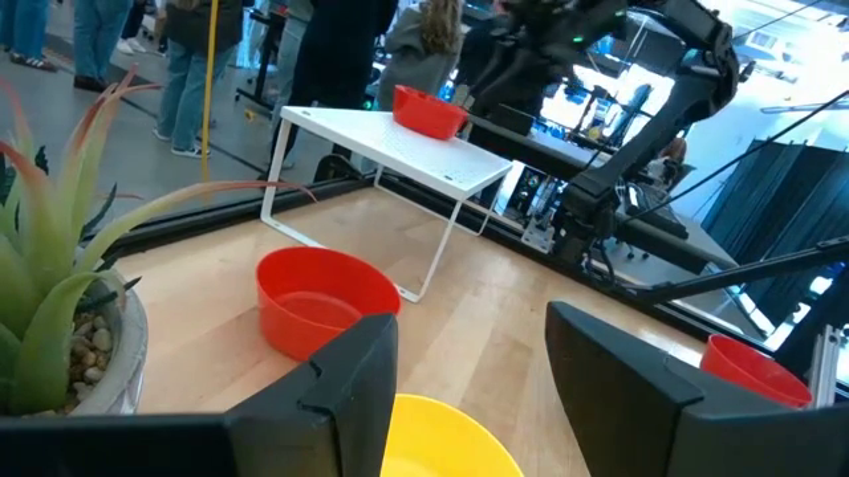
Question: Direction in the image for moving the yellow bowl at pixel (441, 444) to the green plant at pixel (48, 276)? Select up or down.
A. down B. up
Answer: B

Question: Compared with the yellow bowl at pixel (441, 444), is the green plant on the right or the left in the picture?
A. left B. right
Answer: A

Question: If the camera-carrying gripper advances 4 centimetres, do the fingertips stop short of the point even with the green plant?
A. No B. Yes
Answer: B

